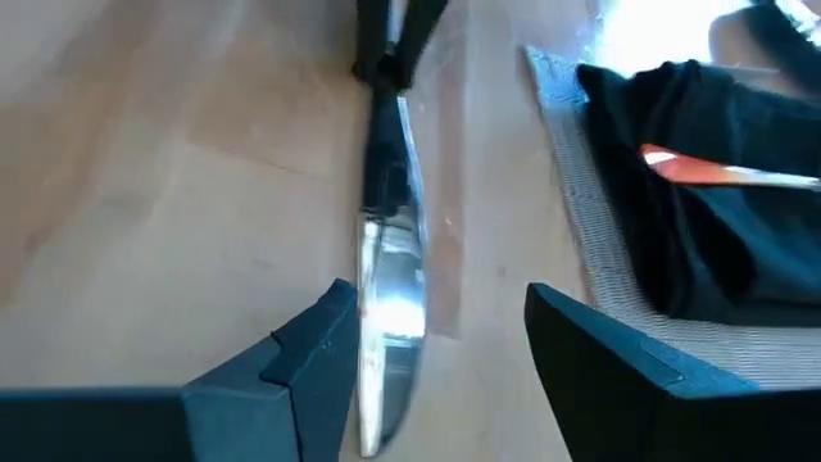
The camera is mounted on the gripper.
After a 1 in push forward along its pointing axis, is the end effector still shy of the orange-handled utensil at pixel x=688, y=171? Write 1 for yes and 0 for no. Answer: 1
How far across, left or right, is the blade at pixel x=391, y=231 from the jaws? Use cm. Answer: Left by 1.6 cm.
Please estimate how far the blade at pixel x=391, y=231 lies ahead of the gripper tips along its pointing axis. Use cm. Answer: 1.8 cm.
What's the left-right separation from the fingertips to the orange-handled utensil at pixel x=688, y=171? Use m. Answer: Right by 0.104 m.
